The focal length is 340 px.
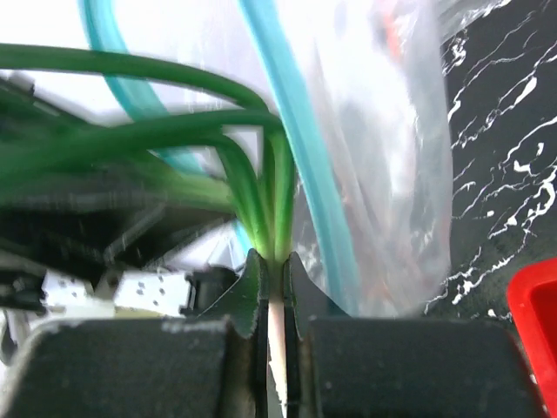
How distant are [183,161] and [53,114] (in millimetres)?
60

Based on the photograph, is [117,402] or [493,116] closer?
[117,402]

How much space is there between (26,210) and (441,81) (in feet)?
1.403

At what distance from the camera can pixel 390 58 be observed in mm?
438

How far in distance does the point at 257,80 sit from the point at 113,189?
544 millimetres

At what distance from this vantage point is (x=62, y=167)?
13.7cm

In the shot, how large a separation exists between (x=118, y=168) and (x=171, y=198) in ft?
0.089

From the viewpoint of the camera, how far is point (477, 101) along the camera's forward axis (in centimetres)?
35.9

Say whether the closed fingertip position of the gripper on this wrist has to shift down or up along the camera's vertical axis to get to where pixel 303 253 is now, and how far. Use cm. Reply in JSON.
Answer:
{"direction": "down", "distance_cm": 4.4}

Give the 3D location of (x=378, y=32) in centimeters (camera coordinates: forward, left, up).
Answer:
(44.7, -12.7, 23.8)

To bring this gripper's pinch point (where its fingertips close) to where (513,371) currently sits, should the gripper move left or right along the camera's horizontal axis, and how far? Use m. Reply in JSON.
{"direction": "right", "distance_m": 0.023}

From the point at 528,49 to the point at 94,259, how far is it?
1.347 feet

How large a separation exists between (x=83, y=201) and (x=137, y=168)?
0.025 metres

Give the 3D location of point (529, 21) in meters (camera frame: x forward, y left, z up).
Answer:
(0.334, -0.245, 0.190)

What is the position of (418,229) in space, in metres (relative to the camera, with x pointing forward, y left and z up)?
(0.375, -0.150, -0.018)

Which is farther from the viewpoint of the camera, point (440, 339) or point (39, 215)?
point (39, 215)

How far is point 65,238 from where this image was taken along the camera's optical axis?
155 mm

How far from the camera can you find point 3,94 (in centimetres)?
13.7

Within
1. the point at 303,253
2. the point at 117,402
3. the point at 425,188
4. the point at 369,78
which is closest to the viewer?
the point at 117,402

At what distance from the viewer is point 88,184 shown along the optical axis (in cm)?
13.9

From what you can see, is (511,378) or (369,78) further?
(369,78)

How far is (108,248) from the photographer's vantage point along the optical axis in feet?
0.546

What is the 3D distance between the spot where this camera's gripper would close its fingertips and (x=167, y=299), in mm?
373

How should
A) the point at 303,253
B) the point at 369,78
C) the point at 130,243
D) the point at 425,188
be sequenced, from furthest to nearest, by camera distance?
the point at 303,253 > the point at 369,78 > the point at 425,188 > the point at 130,243

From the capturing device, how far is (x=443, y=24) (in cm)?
42.5

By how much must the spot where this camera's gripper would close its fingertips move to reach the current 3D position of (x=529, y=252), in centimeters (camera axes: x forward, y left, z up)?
(13.1, -20.7, -1.3)

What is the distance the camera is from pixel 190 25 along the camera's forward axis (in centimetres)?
55.7
